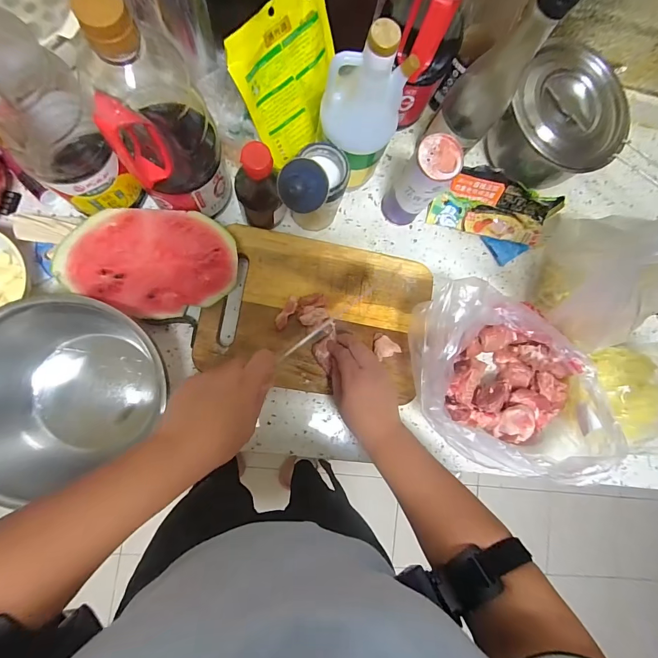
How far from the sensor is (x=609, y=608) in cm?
154.6

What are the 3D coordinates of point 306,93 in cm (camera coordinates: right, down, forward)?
(-2.8, -28.6, 43.0)

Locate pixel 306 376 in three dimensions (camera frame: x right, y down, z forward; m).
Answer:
(-0.029, 0.063, 0.463)

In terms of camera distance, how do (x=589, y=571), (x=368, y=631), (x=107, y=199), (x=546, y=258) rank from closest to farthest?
(x=368, y=631) → (x=107, y=199) → (x=546, y=258) → (x=589, y=571)

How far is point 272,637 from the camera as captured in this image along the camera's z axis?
19.5cm

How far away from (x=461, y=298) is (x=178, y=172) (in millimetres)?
331

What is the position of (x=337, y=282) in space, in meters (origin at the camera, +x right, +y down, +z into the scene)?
(0.011, -0.063, 0.482)

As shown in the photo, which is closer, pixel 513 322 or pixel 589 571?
pixel 513 322

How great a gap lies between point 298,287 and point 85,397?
11.95 inches

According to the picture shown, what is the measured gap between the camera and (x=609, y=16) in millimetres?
448

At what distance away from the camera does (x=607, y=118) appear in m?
0.469

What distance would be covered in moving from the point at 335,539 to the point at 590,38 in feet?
2.300

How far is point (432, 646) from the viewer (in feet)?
0.672

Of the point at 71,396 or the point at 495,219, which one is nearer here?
the point at 71,396

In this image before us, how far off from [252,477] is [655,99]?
133.6 cm

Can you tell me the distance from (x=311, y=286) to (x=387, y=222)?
0.156m

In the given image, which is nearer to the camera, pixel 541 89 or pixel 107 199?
pixel 107 199

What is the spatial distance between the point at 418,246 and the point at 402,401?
227 mm

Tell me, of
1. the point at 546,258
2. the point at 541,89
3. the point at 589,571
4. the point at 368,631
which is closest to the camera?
the point at 368,631

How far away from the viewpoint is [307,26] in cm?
38.7

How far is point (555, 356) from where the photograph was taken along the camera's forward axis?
0.488 metres

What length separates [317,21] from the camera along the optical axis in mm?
392

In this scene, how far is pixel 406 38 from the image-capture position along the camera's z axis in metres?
0.399
